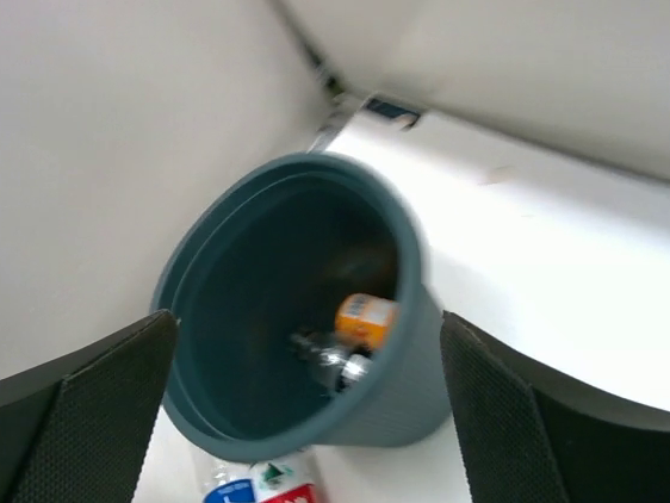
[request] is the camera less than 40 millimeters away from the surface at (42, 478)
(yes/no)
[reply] no
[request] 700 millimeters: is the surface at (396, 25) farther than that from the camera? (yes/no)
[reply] no
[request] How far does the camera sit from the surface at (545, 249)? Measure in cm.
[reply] about 50.3 centimeters
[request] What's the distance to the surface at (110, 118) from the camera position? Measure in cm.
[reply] about 59.7 centimeters
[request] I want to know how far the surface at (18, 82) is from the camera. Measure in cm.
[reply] about 51.6 centimeters
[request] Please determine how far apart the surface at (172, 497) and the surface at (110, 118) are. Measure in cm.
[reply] about 49.6 centimeters
